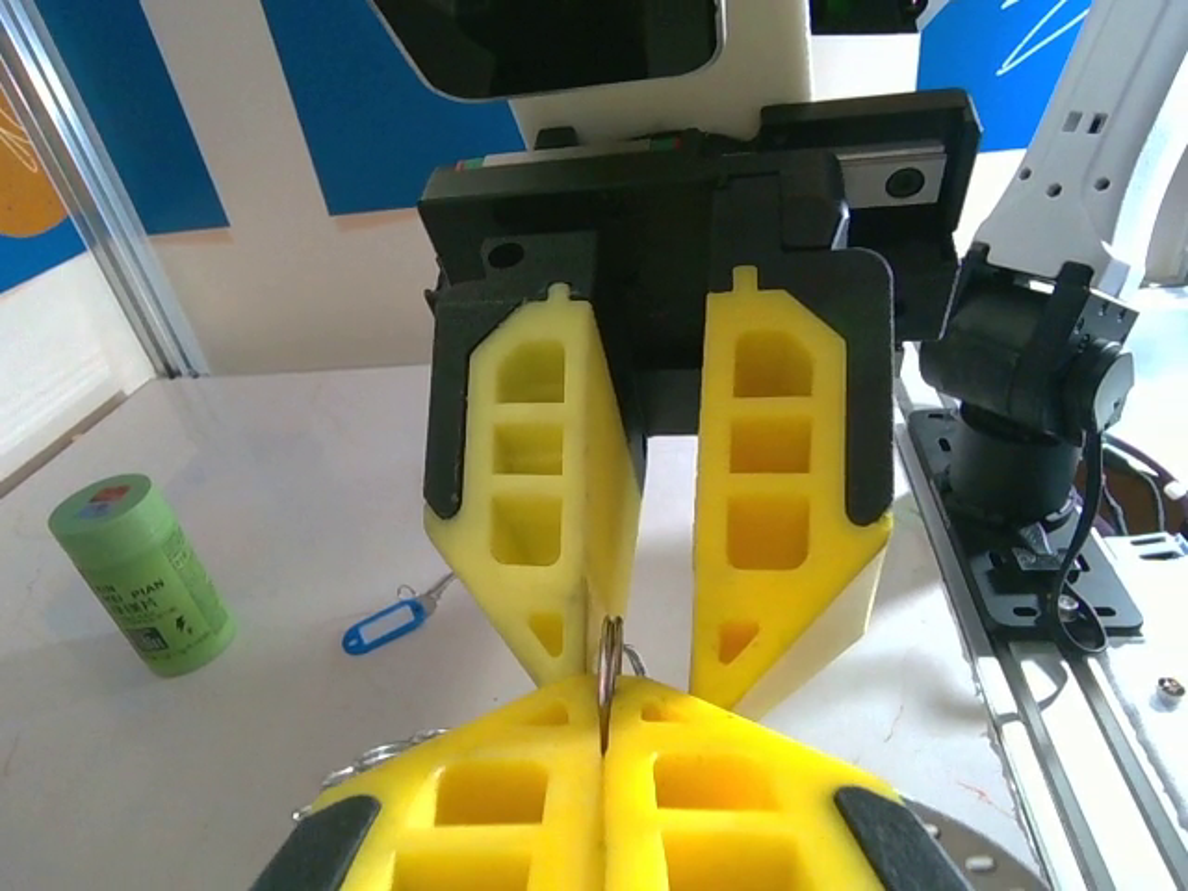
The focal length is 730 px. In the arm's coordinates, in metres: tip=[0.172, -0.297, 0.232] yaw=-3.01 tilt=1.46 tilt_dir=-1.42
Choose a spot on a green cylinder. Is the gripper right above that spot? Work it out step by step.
Green cylinder: pixel (121, 537)
Where the gripper would land: below the picture
Error right in the picture ≈ -0.258 m
Error up in the picture ≈ 0.218 m
Picture right, in the arm's axes = (cos(yaw), sin(yaw)) = (cos(-3.01), sin(-3.01)) = (-0.991, -0.131)
Picture up, in the arm's axes = (-sin(yaw), cos(yaw)) = (0.131, -0.991)
Move = error right · picture right + error up · picture up = -0.258 · (-0.991, -0.131) + 0.218 · (0.131, -0.991) = (0.284, -0.182) m
New position = tip + move = (0.172, -0.297) + (0.284, -0.182) = (0.456, -0.479) m
Distance to move = √(0.284² + (-0.182)²) = 0.337 m
Lined up (within 0.02 m)? 0.337 ≥ 0.02, so no
